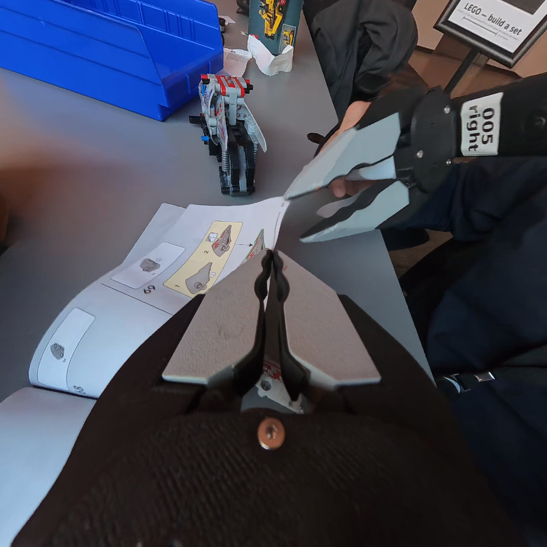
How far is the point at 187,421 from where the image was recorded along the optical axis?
2.04 inches

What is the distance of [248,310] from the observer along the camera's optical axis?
88 mm

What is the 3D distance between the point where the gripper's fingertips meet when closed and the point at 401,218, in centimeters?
12.1

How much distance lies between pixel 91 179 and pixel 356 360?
329mm

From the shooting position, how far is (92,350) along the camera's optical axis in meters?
0.150

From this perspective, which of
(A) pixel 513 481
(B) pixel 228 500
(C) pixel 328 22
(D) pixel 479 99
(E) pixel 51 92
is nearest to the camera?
(B) pixel 228 500

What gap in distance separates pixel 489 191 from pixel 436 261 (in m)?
0.120

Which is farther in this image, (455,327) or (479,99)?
(455,327)

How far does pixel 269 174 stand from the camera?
1.074 ft

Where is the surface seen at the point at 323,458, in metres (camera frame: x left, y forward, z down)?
(-0.010, 0.046, 0.037)

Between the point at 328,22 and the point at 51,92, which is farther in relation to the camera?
the point at 328,22

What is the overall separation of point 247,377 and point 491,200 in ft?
1.336

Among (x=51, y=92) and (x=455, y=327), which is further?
(x=51, y=92)

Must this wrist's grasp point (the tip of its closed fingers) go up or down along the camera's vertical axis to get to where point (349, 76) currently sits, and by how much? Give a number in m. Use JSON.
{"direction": "up", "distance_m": 0.736}

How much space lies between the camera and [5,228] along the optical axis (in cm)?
20.5

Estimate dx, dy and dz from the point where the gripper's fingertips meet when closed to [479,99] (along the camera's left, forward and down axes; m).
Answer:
(-0.148, 0.012, -0.110)

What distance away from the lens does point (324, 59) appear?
2.794ft

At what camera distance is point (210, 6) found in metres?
0.371

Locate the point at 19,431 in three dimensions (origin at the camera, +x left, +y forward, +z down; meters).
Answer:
(0.143, 0.129, 0.089)

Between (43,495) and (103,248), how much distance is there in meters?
0.176

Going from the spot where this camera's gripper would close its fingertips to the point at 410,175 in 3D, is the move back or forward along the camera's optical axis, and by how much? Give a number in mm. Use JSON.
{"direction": "forward", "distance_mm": 34}

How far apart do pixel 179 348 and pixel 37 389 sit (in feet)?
0.473

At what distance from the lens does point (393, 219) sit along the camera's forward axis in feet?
0.623

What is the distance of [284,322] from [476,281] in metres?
0.313

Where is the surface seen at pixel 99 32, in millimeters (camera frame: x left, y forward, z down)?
(203, 267, -280)

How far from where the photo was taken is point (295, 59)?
2.021 ft

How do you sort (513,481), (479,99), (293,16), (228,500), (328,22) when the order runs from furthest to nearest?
(328,22) → (293,16) → (513,481) → (479,99) → (228,500)
